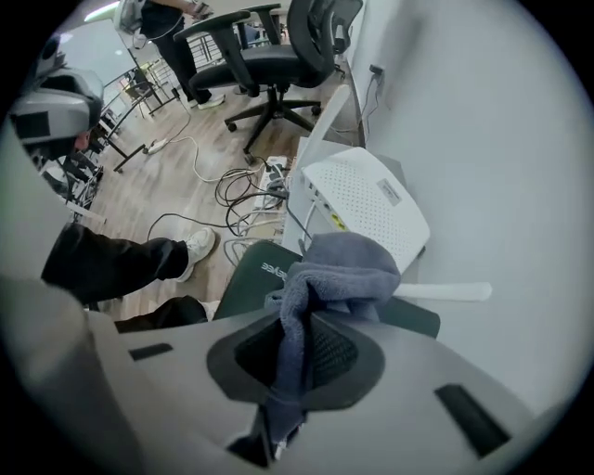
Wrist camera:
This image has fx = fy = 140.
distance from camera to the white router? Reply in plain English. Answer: The image puts the white router at a depth of 162 mm.
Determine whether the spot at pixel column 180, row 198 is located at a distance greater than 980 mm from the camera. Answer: no
